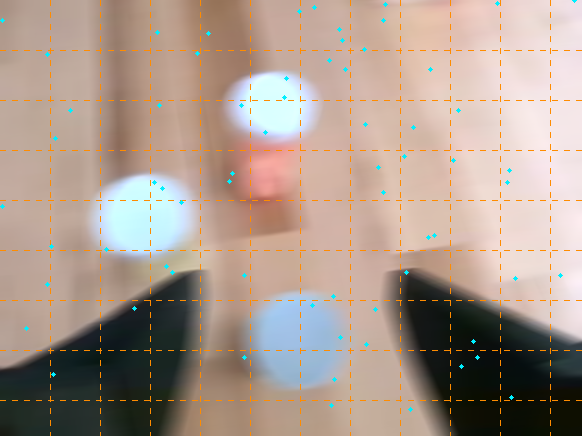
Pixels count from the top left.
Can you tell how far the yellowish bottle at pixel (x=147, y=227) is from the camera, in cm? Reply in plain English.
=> About 11.2cm from the camera.
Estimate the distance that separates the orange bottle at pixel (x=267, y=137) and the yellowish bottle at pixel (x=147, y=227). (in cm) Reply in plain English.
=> The distance is about 4.9cm.
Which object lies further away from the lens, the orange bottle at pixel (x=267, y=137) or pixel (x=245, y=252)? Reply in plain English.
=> Pixel (x=245, y=252) is farther.
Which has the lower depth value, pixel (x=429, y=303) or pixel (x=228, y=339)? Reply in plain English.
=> Looks like pixel (x=429, y=303).
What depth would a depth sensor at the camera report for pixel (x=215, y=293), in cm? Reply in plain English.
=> About 16.6cm from the camera.
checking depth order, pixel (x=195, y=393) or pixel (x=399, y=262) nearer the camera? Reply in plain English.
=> That's pixel (x=195, y=393).
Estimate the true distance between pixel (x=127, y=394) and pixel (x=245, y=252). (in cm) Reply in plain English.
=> Straight line: 11.4cm.
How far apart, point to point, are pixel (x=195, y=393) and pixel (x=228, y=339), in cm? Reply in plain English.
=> Around 2.4cm.
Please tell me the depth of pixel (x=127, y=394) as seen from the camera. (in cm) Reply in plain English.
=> 6.2cm, roughly.
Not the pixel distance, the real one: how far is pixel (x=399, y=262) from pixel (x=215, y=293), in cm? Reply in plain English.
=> Around 8.4cm.
